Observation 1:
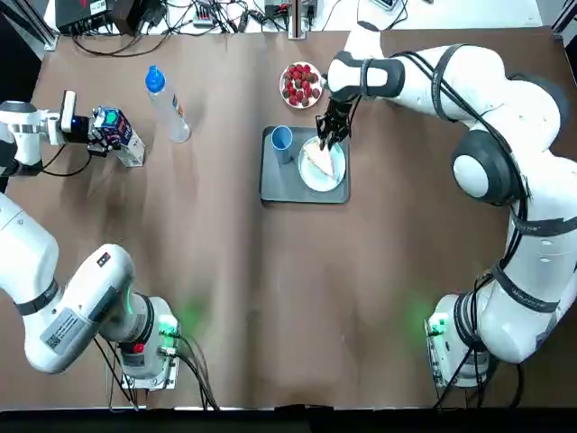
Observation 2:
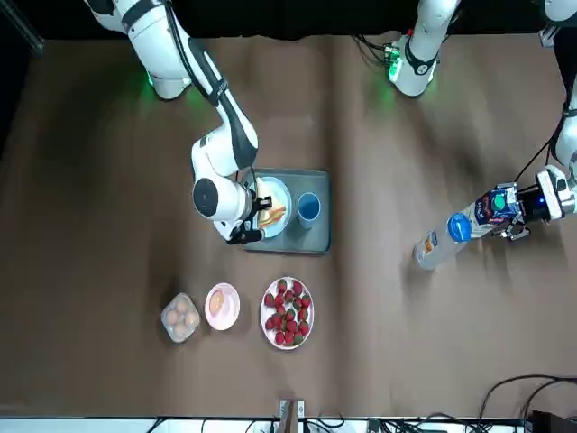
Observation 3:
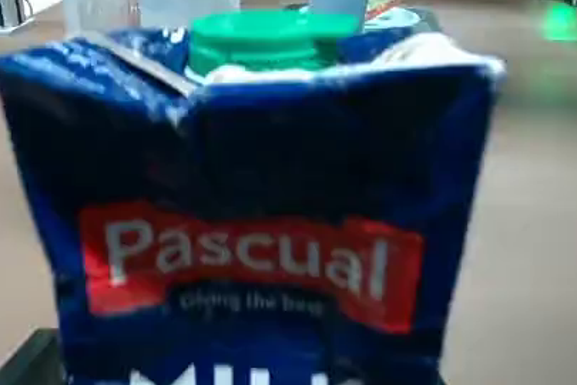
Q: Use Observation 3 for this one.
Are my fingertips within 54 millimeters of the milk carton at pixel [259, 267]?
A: No.
